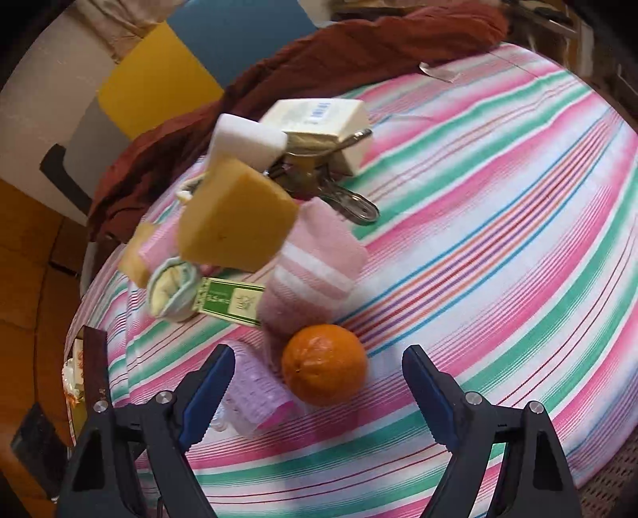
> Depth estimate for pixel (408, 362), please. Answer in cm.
10.2 cm from the camera.
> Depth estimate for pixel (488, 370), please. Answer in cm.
11.6 cm from the camera.
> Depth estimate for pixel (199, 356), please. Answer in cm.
20.4 cm from the camera.
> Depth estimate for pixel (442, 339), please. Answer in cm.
13.7 cm from the camera.
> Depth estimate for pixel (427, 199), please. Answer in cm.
17.2 cm from the camera.
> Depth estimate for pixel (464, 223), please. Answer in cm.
15.4 cm from the camera.
